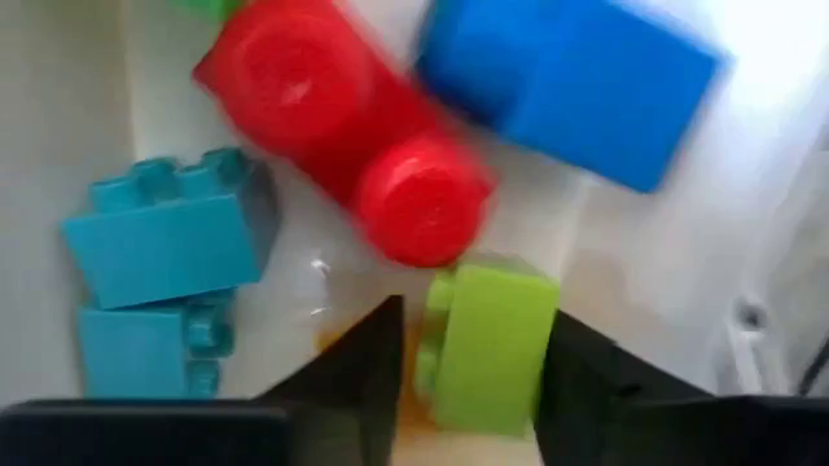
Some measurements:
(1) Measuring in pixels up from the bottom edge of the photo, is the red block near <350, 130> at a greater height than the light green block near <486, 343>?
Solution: yes
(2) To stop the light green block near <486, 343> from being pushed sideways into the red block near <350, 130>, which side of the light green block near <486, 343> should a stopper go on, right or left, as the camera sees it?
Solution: left
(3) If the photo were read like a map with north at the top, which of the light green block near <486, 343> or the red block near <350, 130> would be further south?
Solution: the light green block
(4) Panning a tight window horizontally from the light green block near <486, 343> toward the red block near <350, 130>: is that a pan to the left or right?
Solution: left
